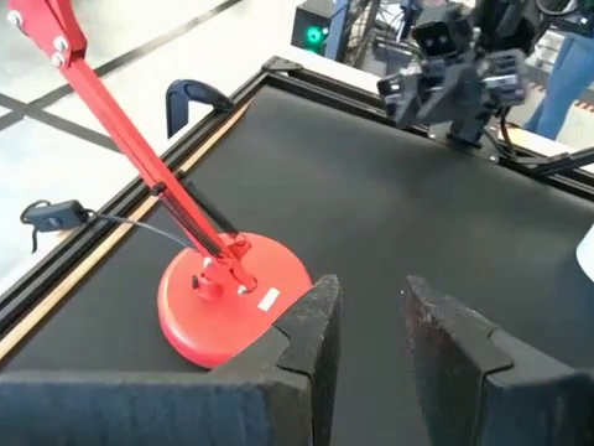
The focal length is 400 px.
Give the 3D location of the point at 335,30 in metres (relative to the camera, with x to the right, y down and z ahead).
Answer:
(0.170, -0.830, 1.720)

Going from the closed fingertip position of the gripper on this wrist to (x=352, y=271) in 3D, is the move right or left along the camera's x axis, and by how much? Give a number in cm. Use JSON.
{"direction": "right", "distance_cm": 4.3}

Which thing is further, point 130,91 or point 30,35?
point 130,91

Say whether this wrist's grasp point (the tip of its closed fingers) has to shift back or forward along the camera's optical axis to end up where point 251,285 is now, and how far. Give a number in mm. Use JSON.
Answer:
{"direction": "forward", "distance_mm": 247}

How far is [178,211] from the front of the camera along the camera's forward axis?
0.330 meters

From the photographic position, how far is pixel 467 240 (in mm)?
526

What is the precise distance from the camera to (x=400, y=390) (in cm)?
37.2

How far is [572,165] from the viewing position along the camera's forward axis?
628mm

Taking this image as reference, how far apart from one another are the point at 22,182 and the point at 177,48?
1.428 metres

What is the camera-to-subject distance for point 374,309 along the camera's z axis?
43.3 cm

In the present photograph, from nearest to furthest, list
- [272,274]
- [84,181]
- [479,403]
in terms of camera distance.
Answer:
[479,403] < [272,274] < [84,181]

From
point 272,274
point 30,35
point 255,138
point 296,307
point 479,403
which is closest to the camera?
point 479,403

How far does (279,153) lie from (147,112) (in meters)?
1.787

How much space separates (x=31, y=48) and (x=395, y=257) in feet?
8.795

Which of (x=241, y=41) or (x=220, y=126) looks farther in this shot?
(x=241, y=41)

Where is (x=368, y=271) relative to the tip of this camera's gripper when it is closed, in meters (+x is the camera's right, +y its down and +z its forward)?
(0.063, 0.038, 0.360)

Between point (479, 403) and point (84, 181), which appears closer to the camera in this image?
point (479, 403)

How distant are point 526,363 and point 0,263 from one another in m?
1.699

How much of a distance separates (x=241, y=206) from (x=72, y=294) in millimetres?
203

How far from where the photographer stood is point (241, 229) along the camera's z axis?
487 millimetres

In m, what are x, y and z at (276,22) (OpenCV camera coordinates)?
(-0.160, -1.631, 3.303)

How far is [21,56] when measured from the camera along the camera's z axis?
7.625 feet

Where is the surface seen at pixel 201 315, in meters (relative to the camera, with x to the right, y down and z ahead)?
(-0.086, 0.083, 0.372)

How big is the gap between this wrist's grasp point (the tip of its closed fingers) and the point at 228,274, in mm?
257

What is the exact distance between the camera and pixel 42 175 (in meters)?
1.730

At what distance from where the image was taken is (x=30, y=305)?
1.262 ft

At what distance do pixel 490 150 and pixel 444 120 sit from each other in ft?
1.035
